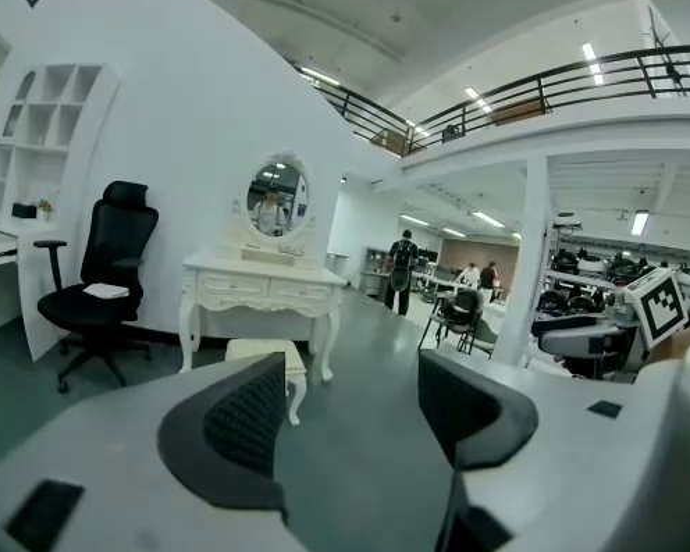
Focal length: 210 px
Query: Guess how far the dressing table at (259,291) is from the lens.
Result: 117.2 centimetres.
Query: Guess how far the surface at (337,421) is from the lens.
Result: 111.4 centimetres.
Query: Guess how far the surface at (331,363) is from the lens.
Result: 173.9 centimetres.
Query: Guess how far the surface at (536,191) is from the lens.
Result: 156.7 centimetres.
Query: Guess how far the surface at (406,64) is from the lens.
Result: 331.8 centimetres.
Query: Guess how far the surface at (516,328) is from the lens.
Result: 178.2 centimetres.
